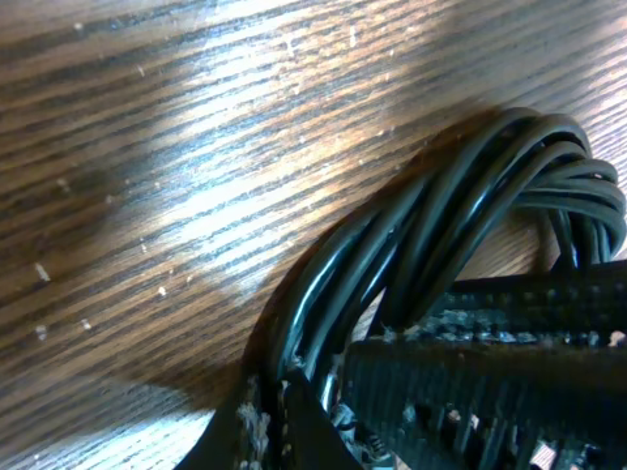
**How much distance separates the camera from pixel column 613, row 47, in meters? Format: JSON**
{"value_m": 0.120}

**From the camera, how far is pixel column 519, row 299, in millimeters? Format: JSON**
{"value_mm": 97}

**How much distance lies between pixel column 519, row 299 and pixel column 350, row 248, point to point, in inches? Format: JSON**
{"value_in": 1.6}

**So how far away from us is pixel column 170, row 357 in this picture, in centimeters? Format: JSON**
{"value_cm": 8.1}

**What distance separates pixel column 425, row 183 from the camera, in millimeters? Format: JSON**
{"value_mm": 97}

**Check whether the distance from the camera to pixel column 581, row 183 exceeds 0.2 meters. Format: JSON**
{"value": false}

